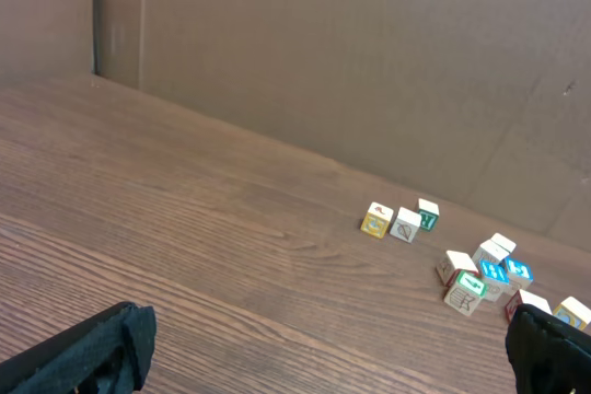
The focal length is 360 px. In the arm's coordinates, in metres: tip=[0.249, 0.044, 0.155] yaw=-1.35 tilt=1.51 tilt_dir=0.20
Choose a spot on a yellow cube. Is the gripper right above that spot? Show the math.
Yellow cube: at (378, 218)
Going straight down, the gripper lands: below the picture
Error right in the picture ≈ 0.121 m
Error up in the picture ≈ 0.311 m
Picture right, in the arm's axes = (cos(yaw), sin(yaw)) = (cos(-1.35), sin(-1.35)) = (0.219, -0.976)
Picture up, in the arm's axes = (-sin(yaw), cos(yaw)) = (0.976, 0.219)
Move = error right × picture right + error up × picture up = 0.121 × (0.219, -0.976) + 0.311 × (0.976, 0.219) = (0.330, -0.050) m
New position = tip + move = (0.249, 0.044) + (0.330, -0.050) = (0.579, -0.006) m
Distance to move = √(0.330² + (-0.050)²) = 0.334 m
Lined up (within 0.02 m)? 0.334 ≥ 0.02, so no
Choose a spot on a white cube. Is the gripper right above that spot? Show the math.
White cube: at (407, 222)
Going straight down, the gripper lands: below the picture
Error right in the picture ≈ 0.162 m
Error up in the picture ≈ 0.314 m
Picture right, in the arm's axes = (cos(yaw), sin(yaw)) = (cos(-1.35), sin(-1.35)) = (0.219, -0.976)
Picture up, in the arm's axes = (-sin(yaw), cos(yaw)) = (0.976, 0.219)
Move = error right × picture right + error up × picture up = 0.162 × (0.219, -0.976) + 0.314 × (0.976, 0.219) = (0.342, -0.089) m
New position = tip + move = (0.249, 0.044) + (0.342, -0.089) = (0.591, -0.045) m
Distance to move = √(0.342² + (-0.089)²) = 0.353 m
Lined up (within 0.02 m)? 0.353 ≥ 0.02, so no
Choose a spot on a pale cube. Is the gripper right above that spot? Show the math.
Pale cube: at (572, 312)
Going straight down, the gripper lands: below the picture
Error right in the picture ≈ 0.333 m
Error up in the picture ≈ 0.208 m
Picture right, in the arm's axes = (cos(yaw), sin(yaw)) = (cos(-1.35), sin(-1.35)) = (0.219, -0.976)
Picture up, in the arm's axes = (-sin(yaw), cos(yaw)) = (0.976, 0.219)
Move = error right × picture right + error up × picture up = 0.333 × (0.219, -0.976) + 0.208 × (0.976, 0.219) = (0.276, -0.279) m
New position = tip + move = (0.249, 0.044) + (0.276, -0.279) = (0.525, -0.235) m
Distance to move = √(0.276² + (-0.279)²) = 0.392 m
Lined up (within 0.02 m)? 0.392 ≥ 0.02, so no
